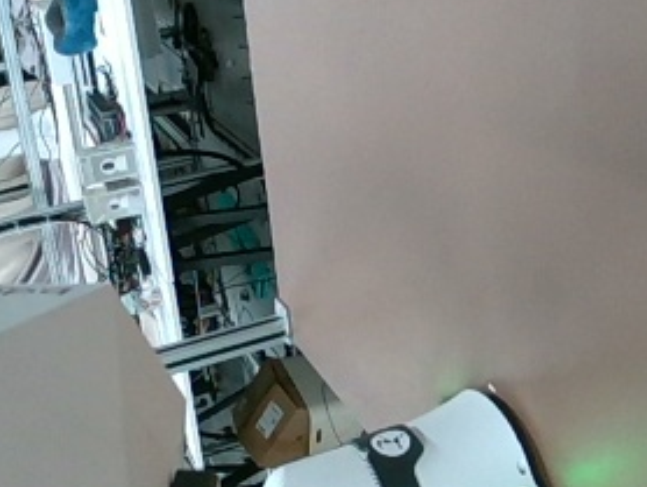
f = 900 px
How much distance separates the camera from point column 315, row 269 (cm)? 141.2cm.
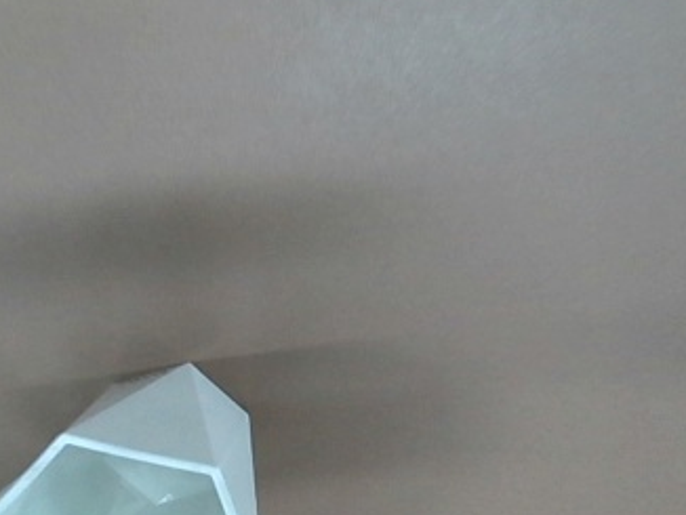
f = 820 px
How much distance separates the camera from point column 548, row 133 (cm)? 31.2cm.
